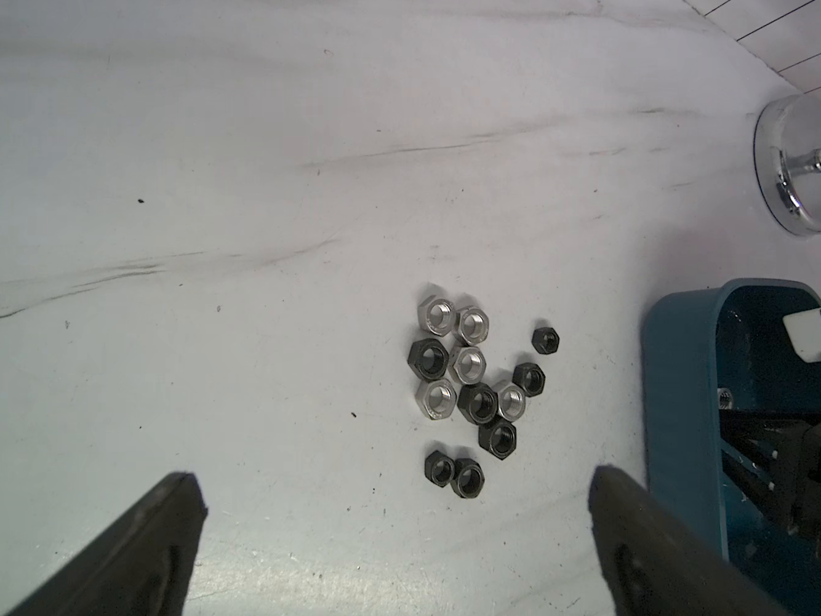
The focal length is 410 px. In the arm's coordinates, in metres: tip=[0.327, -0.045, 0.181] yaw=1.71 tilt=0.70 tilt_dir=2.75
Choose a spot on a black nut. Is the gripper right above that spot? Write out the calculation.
Black nut: pixel (430, 356)
Going straight down, the gripper lands at: (269, 376)
Error right in the image ~ 0.105 m
Error up in the image ~ 0.007 m
Image right, in the arm's axes = (cos(yaw), sin(yaw)) = (cos(1.71), sin(1.71)) = (-0.139, 0.990)
Image up, in the arm's axes = (-sin(yaw), cos(yaw)) = (-0.990, -0.139)
Move = error right * image right + error up * image up = 0.105 * (-0.139, 0.990) + 0.007 * (-0.990, -0.139) = (-0.022, 0.103) m
Target = tip + move = (0.327, -0.045) + (-0.022, 0.103) = (0.305, 0.058) m
Distance to move = sqrt((-0.022)**2 + 0.103**2) = 0.105 m
Lined up (within 0.02 m)? 0.105 >= 0.02, so no
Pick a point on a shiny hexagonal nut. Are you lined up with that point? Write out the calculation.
Shiny hexagonal nut: pixel (434, 397)
Going straight down, the gripper lands at: (269, 376)
Error right in the image ~ 0.108 m
Error up in the image ~ -0.018 m
Image right, in the arm's axes = (cos(yaw), sin(yaw)) = (cos(1.71), sin(1.71)) = (-0.139, 0.990)
Image up, in the arm's axes = (-sin(yaw), cos(yaw)) = (-0.990, -0.139)
Move = error right * image right + error up * image up = 0.108 * (-0.139, 0.990) + (-0.018) * (-0.990, -0.139) = (0.003, 0.109) m
Target = tip + move = (0.327, -0.045) + (0.003, 0.109) = (0.330, 0.064) m
Distance to move = sqrt(0.003**2 + 0.109**2) = 0.109 m
Lined up (within 0.02 m)? 0.109 >= 0.02, so no
